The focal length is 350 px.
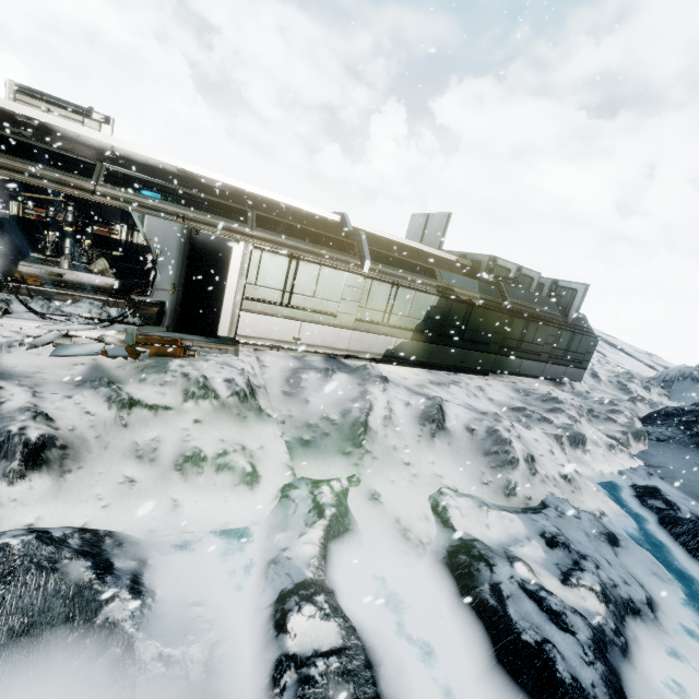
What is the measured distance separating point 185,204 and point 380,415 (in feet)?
41.5

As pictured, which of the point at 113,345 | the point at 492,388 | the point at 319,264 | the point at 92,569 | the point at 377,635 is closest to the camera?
the point at 92,569

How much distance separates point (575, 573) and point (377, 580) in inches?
126

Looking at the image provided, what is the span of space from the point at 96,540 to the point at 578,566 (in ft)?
23.1

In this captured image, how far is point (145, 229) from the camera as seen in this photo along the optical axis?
7.64m

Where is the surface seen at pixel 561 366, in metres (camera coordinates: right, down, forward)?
(10.60, 0.84, 17.44)

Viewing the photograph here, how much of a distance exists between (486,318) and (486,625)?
1138cm

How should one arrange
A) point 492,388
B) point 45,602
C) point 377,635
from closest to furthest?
1. point 45,602
2. point 377,635
3. point 492,388

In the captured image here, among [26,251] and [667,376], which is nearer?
[26,251]

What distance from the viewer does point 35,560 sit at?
339 centimetres

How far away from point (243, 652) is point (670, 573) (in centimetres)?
832

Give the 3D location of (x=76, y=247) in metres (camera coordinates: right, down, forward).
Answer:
(-11.23, -4.21, 14.40)

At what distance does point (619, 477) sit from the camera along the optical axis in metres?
10.7

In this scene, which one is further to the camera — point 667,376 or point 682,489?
point 667,376

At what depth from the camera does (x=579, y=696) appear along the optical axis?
12.1 ft

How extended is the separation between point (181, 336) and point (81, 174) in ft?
28.6

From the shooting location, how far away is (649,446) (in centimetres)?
1364

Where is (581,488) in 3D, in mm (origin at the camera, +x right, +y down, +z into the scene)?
(5717, 3430, 8609)

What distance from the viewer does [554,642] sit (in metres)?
4.16

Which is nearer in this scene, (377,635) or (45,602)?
(45,602)

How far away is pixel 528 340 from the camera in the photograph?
15641 millimetres

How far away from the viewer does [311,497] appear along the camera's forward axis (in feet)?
18.7

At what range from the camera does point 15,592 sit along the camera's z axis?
321cm
